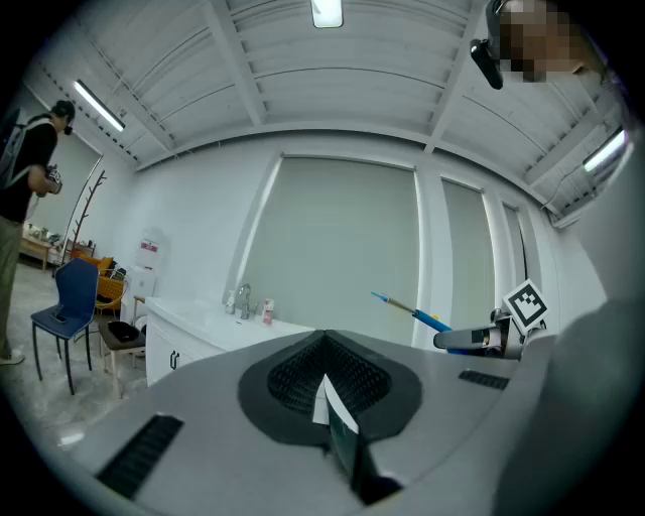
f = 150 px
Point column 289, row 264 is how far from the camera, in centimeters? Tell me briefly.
The range from the camera to point column 289, row 264 is 127.9 centimeters.
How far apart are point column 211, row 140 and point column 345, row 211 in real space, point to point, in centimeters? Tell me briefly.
The estimated distance from point column 345, row 211 to point column 211, row 140 is 205.9 centimeters.
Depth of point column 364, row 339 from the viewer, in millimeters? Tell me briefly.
The camera is separated from point column 364, row 339 by 90 millimeters.
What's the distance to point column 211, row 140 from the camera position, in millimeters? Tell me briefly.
Looking through the camera, point column 211, row 140 is about 1463 millimeters away.
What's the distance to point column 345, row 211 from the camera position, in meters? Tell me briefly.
In this image, the depth of point column 345, row 211 is roughly 1.378 meters.
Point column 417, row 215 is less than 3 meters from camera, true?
yes
